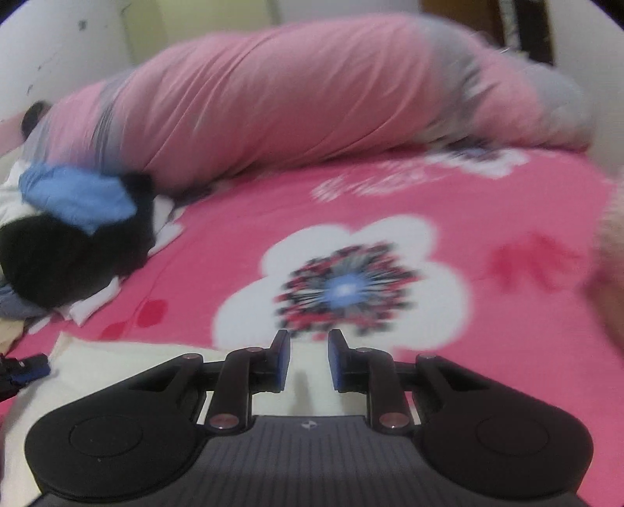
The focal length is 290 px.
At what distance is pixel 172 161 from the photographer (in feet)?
1.487

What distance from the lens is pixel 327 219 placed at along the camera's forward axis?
1.213ft

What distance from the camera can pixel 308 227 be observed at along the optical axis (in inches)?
14.35

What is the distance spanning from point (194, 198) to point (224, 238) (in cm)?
20.1

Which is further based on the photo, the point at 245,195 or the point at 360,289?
the point at 245,195

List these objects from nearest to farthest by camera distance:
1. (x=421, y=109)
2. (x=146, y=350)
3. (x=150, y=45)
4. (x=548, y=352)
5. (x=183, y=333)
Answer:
(x=548, y=352) → (x=146, y=350) → (x=183, y=333) → (x=421, y=109) → (x=150, y=45)

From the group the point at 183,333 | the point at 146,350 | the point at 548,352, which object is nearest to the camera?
the point at 548,352

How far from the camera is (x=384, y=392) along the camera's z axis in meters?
0.069

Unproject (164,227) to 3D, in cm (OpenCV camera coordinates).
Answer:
(-25.4, -6.8, 46.4)

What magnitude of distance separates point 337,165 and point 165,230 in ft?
1.042

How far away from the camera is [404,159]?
0.467 meters

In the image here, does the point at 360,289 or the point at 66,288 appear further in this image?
the point at 66,288

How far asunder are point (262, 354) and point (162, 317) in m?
0.258

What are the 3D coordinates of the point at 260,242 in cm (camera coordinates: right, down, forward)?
(-6.2, -3.0, 36.4)

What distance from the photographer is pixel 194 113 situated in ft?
1.260

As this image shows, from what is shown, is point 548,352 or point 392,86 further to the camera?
point 392,86

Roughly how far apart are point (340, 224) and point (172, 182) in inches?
13.92

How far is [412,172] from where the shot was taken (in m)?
0.427

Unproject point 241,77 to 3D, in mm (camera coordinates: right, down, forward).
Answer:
(-99, -279, 356)

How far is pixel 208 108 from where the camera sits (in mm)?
378

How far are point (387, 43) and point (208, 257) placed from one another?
0.427 meters

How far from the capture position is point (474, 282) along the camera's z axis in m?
0.244

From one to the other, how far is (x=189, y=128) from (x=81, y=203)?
0.759 ft
